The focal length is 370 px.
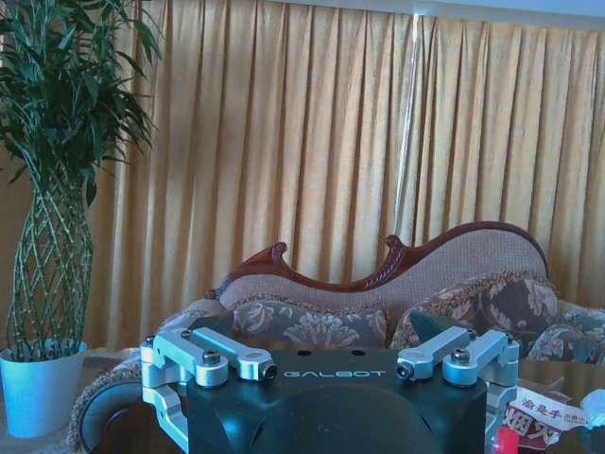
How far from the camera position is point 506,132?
94.94 inches

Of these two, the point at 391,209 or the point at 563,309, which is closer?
the point at 563,309

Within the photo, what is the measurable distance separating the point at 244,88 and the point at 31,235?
4.649 feet

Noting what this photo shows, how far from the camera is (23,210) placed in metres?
2.27

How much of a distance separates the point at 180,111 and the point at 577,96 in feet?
8.40

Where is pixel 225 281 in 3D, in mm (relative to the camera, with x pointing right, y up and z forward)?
(-386, -242, 1828)

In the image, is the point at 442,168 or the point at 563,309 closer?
the point at 563,309

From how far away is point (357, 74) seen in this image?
2.34 meters

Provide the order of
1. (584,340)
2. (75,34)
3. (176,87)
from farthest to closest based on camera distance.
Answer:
(176,87), (75,34), (584,340)

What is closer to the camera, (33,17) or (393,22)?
(33,17)

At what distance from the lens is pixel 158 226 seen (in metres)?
2.34

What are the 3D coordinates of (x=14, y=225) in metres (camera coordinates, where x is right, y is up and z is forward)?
(-1.796, 0.040, 2.291)

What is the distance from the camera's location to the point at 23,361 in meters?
1.63

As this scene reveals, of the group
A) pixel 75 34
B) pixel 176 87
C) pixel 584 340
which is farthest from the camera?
pixel 176 87

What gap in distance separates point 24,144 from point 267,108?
4.246 ft

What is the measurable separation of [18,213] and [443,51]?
9.416 ft

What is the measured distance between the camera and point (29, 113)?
4.985 ft

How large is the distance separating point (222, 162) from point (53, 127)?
3.156 ft

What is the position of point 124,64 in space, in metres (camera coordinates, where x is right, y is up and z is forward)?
(-1.097, 1.020, 2.254)

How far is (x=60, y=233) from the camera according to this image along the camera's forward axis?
5.352 feet

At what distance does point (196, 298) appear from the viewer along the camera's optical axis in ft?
7.84

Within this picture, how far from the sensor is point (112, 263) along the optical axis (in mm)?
2326

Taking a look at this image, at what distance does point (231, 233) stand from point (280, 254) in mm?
638
